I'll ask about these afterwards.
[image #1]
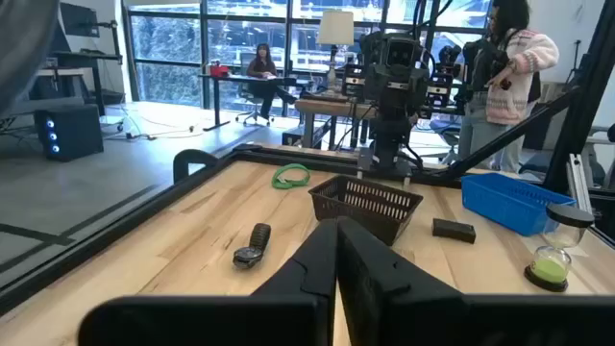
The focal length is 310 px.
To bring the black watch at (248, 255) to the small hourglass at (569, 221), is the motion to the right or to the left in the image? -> Right.
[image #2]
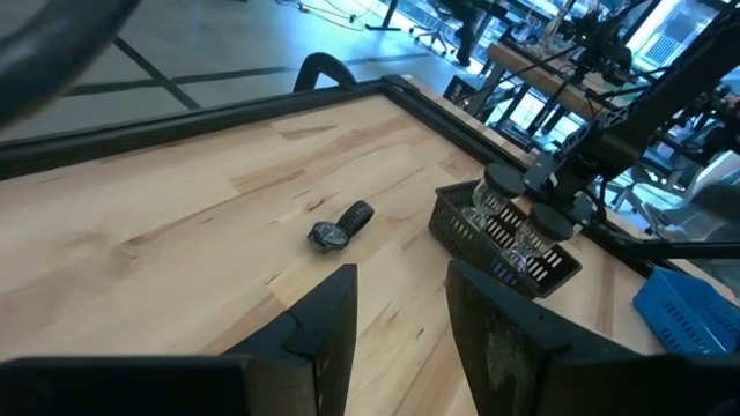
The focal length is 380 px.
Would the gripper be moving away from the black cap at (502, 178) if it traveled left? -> Yep.
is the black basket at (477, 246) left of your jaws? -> Nope.
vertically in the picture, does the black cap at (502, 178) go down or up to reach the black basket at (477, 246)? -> Down.
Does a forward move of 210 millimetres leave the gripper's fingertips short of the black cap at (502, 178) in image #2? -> Yep.
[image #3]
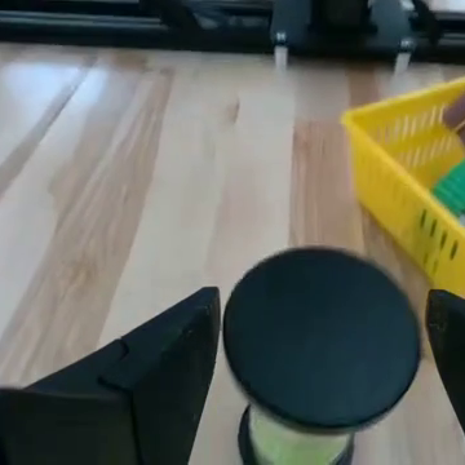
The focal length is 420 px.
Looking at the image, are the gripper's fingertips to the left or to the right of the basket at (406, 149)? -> Left.
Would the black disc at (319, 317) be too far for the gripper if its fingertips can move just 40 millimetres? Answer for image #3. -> Nope.
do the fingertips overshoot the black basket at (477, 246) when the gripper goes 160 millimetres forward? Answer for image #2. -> Nope.
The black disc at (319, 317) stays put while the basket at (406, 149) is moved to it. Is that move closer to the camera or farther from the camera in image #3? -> Closer.
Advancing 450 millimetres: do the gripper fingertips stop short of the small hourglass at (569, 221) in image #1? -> Nope.
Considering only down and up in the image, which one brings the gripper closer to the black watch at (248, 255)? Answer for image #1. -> Down.
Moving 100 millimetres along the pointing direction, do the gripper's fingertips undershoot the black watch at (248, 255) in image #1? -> Yep.
